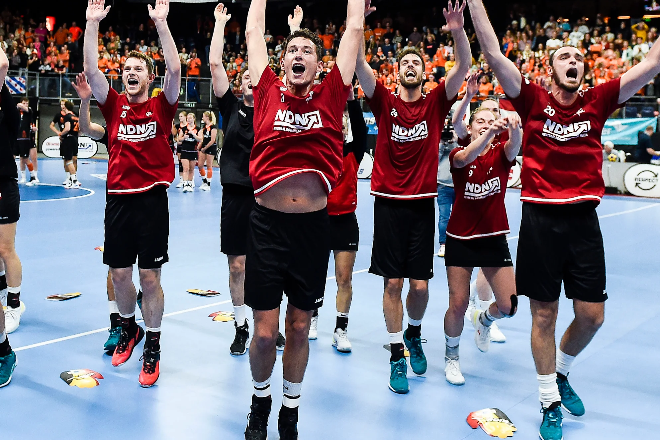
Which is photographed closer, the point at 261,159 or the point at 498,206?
the point at 261,159

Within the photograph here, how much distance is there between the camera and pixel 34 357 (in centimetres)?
614

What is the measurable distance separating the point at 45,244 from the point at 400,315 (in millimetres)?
6645

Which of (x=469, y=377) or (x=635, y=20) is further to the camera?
(x=635, y=20)

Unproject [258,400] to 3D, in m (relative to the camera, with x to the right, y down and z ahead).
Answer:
(-0.40, 0.99, 4.62)

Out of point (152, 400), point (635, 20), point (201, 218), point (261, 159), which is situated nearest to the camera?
point (261, 159)

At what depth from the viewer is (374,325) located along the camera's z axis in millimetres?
7412

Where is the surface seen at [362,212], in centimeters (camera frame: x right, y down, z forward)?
(65, -16, 1638)

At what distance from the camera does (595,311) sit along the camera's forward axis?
5029mm

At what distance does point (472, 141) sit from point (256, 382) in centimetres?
250

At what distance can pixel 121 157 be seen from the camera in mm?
5842

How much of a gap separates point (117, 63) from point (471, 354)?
85.7 ft

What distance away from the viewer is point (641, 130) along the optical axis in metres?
21.6

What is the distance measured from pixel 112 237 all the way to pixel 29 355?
1.21 metres

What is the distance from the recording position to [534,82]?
16.8 feet

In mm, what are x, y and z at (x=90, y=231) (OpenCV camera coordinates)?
(-3571, 170, 12119)

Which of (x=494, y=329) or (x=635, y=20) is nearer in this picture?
(x=494, y=329)

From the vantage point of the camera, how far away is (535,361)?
200 inches

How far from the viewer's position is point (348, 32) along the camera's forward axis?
15.1 ft

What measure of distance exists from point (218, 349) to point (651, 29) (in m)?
25.6

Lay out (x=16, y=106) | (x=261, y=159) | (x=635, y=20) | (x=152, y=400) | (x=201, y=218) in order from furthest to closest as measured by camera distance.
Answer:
(x=635, y=20), (x=201, y=218), (x=16, y=106), (x=152, y=400), (x=261, y=159)

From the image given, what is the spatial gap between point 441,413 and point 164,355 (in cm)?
222

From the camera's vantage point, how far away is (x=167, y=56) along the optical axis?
18.1 feet
